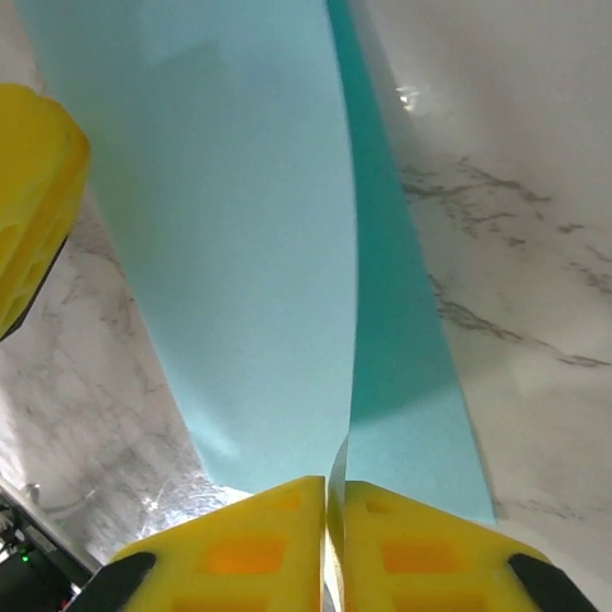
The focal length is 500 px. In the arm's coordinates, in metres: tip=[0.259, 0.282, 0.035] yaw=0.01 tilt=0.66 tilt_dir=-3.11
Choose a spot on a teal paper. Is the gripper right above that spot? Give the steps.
Teal paper: at (208, 102)
Spot straight below the gripper: (403, 435)
Gap right in the picture ≈ -0.051 m
Gap up in the picture ≈ 0.067 m
Picture right, in the arm's axes = (cos(yaw), sin(yaw)) = (cos(0.01), sin(0.01)) = (1.000, 0.010)
Picture up, in the arm's axes = (-sin(yaw), cos(yaw)) = (-0.010, 1.000)
Move = gap right × picture right + gap up × picture up = -0.051 × (1.000, 0.010) + 0.067 × (-0.010, 1.000) = (-0.052, 0.066) m
New position = tip + move = (0.259, 0.282) + (-0.052, 0.066) = (0.207, 0.348) m
Length of the move = √((-0.052)² + 0.066²) = 0.084 m
Lined up (within 0.02 m)? 0.084 ≥ 0.02, so no
